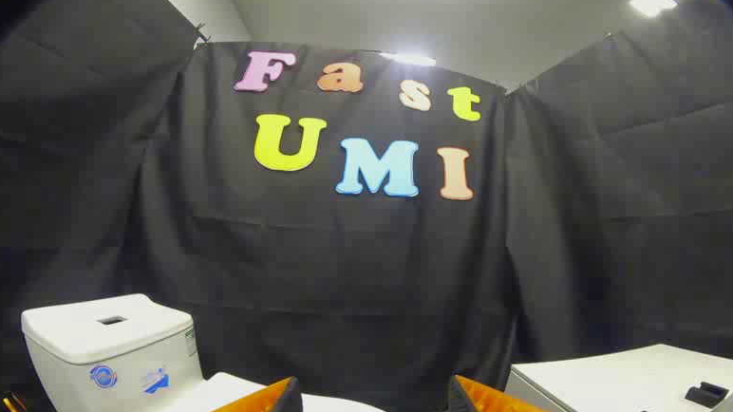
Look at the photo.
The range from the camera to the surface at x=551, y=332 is 0.922 m.
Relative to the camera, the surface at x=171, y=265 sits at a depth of 1.016 m.
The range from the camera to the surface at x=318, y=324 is 1.115 m.
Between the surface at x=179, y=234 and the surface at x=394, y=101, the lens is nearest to the surface at x=179, y=234.
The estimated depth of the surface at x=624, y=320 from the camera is 0.677 m.
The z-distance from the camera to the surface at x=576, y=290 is 0.907 m.
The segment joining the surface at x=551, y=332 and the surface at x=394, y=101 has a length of 1.310 m.
